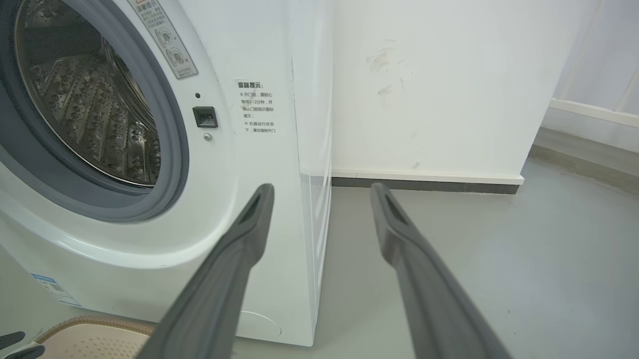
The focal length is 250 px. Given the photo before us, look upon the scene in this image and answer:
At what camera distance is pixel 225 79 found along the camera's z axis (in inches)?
8.52

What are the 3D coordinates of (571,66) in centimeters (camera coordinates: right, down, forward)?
(113.5, -49.4, 104.8)

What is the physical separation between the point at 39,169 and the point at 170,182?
0.824 feet

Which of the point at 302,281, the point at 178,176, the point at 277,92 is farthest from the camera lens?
the point at 302,281

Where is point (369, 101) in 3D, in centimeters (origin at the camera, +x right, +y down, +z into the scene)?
(16.8, -24.7, 81.4)

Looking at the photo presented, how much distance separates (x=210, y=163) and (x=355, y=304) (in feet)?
1.579

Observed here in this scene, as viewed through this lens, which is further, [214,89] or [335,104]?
[335,104]

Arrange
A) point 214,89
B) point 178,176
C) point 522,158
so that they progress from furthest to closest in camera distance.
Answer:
1. point 522,158
2. point 178,176
3. point 214,89

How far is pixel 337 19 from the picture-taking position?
0.683 meters

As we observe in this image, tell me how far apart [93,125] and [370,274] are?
0.778 m

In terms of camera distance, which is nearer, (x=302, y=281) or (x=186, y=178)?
(x=186, y=178)

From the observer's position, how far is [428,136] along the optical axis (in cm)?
84.3

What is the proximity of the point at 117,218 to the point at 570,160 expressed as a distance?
1.563m

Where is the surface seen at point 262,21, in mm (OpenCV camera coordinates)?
(-42, -120, 190)

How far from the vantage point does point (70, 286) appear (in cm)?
48.8

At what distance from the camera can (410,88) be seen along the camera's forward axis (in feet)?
2.540

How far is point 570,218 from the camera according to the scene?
0.790 meters

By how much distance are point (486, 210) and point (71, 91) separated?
1219 millimetres

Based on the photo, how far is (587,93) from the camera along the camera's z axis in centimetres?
105.3

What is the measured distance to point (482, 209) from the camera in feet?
2.793

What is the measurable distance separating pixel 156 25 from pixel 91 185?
342mm

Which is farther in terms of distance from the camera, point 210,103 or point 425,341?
point 210,103

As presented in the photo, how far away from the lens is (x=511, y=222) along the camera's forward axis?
793mm
